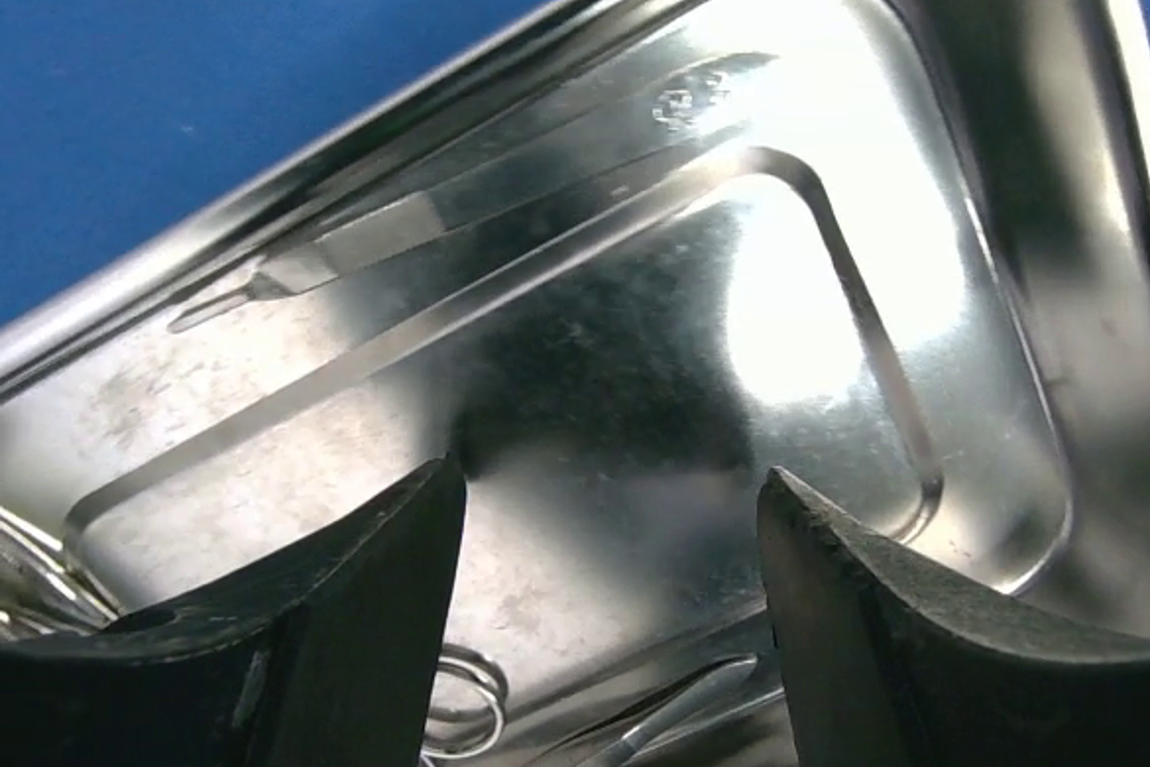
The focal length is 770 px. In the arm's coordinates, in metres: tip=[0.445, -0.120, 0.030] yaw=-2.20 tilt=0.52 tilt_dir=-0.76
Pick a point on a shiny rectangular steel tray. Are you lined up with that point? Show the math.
Shiny rectangular steel tray: at (810, 197)
Spot straight below the gripper: (604, 469)
Offset right in the picture ≈ 0.037 m
Offset up in the picture ≈ 0.053 m
Picture right, in the arm's axes = (cos(yaw), sin(yaw)) = (cos(-2.20), sin(-2.20)) = (-0.589, -0.808)
Picture up, in the arm's axes = (-sin(yaw), cos(yaw)) = (0.808, -0.589)
Move = offset right * picture right + offset up * picture up = 0.037 * (-0.589, -0.808) + 0.053 * (0.808, -0.589) = (0.021, -0.061) m
New position = tip + move = (0.445, -0.120) + (0.021, -0.061) = (0.466, -0.181) m
Distance to move = sqrt(0.021^2 + (-0.061)^2) = 0.065 m
Lined up (within 0.02 m)? 0.065 >= 0.02, so no
